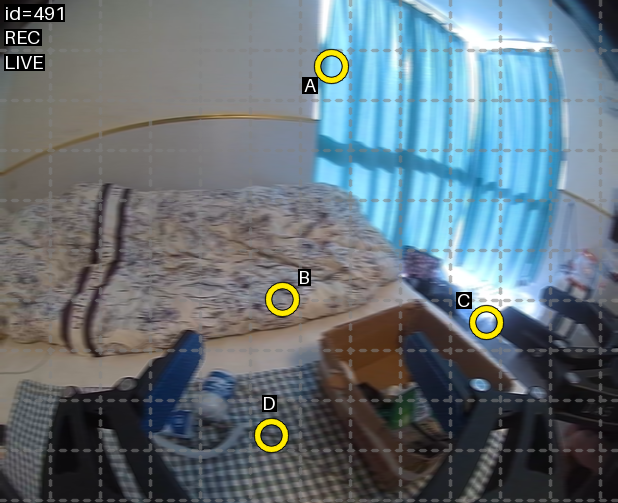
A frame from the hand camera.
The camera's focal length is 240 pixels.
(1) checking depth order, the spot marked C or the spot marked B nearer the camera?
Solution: The spot marked B.
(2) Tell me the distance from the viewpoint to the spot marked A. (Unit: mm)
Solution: Approximately 1106 mm.
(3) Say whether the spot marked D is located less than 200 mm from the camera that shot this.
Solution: No.
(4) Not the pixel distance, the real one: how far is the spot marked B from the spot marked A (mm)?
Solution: Approximately 1310 mm.
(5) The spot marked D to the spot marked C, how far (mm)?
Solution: Approximately 1867 mm.
